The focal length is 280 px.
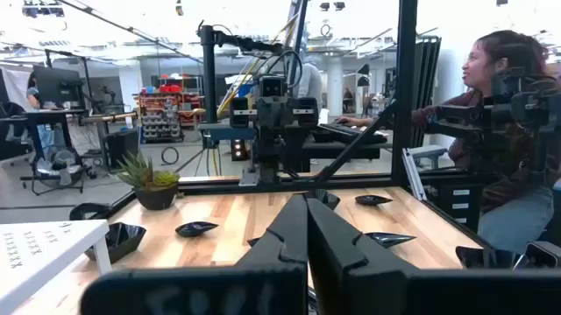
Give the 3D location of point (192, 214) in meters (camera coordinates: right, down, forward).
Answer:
(-0.173, 0.105, 0.541)

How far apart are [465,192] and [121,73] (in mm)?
4479

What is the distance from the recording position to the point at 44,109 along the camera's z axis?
9.577 ft

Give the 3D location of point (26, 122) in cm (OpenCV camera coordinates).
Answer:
(-260.1, -38.7, 285.0)

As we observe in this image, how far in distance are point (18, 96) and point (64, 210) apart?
161.5 centimetres

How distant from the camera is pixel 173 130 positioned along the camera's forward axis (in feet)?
13.79

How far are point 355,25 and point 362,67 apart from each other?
50.5 centimetres

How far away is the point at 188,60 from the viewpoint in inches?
160.53

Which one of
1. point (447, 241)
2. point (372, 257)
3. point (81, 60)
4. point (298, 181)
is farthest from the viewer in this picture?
point (81, 60)

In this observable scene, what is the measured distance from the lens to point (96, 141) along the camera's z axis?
3.67 meters

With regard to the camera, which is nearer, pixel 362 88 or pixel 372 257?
pixel 372 257

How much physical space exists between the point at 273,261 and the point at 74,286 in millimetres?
429

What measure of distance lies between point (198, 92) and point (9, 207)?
251.3 cm

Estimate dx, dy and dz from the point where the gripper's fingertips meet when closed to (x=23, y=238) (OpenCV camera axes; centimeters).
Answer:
(-22.1, 4.5, 11.9)

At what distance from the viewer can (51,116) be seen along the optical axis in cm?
294.9

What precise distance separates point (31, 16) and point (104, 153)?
2.12 metres

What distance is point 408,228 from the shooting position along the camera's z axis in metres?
0.46

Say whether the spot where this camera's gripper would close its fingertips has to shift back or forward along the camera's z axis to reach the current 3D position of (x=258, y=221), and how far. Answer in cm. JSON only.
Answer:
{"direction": "forward", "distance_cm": 39.1}

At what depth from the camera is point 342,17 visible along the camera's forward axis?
11.100 ft

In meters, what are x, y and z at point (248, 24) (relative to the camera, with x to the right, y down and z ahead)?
(-0.456, -1.805, 3.743)

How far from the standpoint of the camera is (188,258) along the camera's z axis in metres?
0.41

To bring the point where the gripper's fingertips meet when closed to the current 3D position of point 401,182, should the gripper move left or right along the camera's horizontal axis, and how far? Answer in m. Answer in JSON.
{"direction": "right", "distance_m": 0.278}

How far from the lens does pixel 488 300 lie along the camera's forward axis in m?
0.04

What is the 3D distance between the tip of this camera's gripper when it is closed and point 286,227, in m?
0.03

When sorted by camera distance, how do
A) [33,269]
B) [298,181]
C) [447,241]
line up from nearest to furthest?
1. [33,269]
2. [447,241]
3. [298,181]

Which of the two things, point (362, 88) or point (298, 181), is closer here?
point (298, 181)

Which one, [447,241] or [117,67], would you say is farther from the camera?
[117,67]
